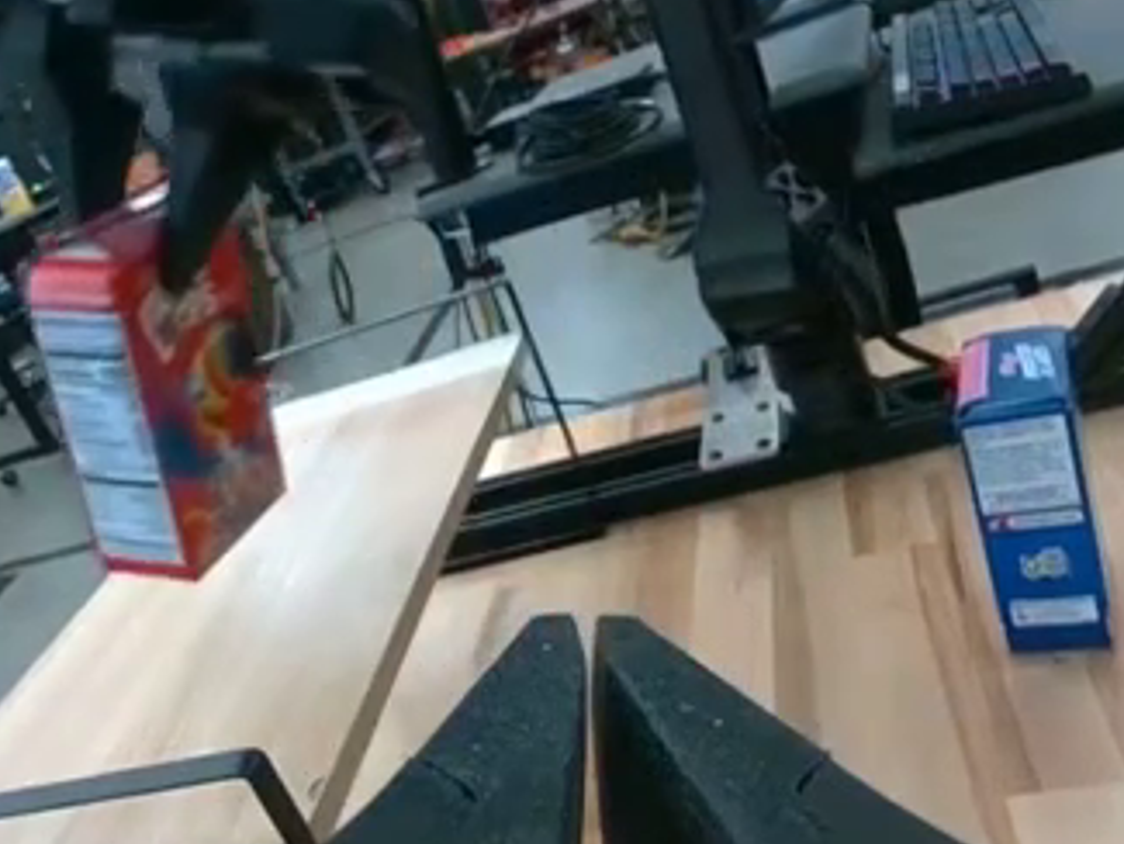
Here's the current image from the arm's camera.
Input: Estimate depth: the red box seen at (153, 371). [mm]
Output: 385 mm.
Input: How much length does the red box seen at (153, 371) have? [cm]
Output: 13.1 cm.
